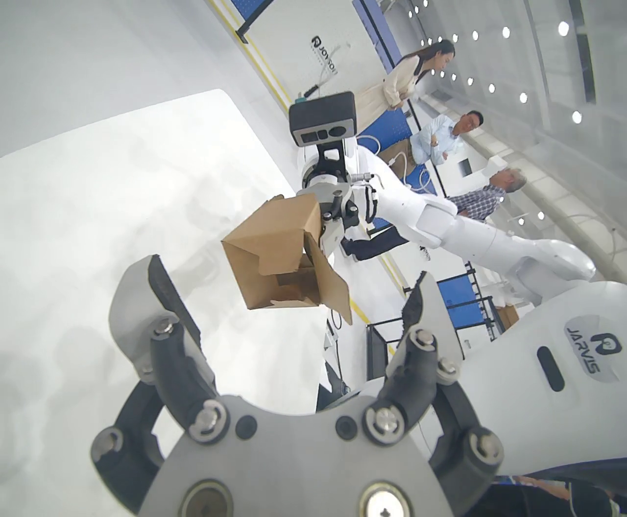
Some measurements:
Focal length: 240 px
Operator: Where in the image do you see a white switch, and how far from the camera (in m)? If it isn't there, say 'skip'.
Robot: skip
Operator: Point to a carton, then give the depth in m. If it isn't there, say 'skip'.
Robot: [264, 244], 0.20 metres
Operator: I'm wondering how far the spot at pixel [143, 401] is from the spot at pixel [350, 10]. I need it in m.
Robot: 3.07 metres
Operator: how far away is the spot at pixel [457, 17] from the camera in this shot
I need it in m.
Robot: 4.01 metres
